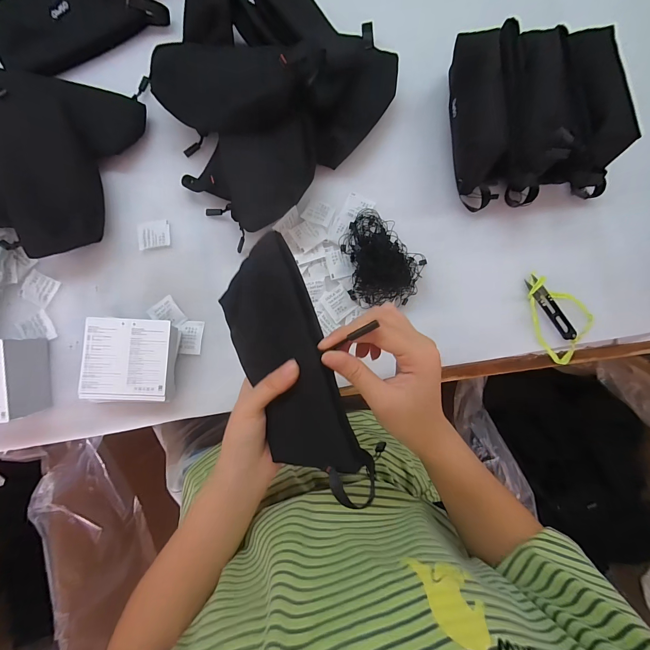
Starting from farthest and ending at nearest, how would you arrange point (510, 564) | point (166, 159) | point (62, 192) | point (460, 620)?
point (166, 159), point (62, 192), point (510, 564), point (460, 620)

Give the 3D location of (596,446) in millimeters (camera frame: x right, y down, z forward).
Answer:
(744, 333, 860)

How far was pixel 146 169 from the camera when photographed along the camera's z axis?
0.424 metres

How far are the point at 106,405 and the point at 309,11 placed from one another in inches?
23.31

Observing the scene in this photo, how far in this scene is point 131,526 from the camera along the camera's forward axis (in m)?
0.676

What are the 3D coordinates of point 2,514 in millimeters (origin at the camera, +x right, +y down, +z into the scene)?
(-850, 499, 827)

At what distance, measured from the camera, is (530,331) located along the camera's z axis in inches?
17.38

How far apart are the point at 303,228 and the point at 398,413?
0.289 meters

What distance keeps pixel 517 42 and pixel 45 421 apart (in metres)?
0.761

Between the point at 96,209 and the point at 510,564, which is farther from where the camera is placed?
the point at 96,209

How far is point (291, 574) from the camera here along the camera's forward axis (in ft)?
0.770

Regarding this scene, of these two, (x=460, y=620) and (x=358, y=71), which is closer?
(x=460, y=620)

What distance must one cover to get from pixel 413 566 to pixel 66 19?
2.403ft

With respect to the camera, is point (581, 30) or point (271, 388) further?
point (581, 30)

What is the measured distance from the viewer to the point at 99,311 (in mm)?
413

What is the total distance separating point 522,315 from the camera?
443 mm

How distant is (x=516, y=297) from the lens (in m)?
0.444

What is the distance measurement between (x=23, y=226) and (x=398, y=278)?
45.2 centimetres

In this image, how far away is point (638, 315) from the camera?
0.464 meters

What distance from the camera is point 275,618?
0.663 ft

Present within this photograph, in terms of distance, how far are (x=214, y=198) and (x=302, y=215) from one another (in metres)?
0.122

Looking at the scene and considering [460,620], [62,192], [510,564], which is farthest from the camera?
[62,192]

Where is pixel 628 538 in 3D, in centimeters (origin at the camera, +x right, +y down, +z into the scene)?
(78.0, 54.8, 80.6)
